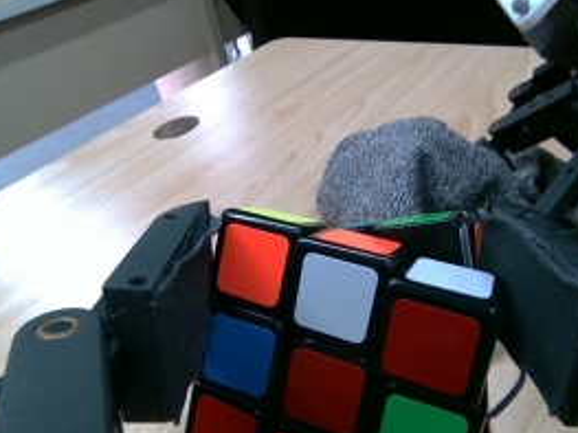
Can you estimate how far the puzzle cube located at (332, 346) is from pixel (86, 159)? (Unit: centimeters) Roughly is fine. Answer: approx 45 centimeters
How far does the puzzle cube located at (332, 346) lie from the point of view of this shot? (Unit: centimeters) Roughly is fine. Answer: About 9 centimeters.
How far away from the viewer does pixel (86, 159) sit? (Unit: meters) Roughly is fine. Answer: 0.48 meters or so.
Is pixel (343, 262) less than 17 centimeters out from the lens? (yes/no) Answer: yes
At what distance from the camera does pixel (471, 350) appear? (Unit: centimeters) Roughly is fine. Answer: The camera is 8 centimeters from pixel (471, 350).
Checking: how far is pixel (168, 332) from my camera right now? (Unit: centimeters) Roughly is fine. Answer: The camera is 8 centimeters from pixel (168, 332).
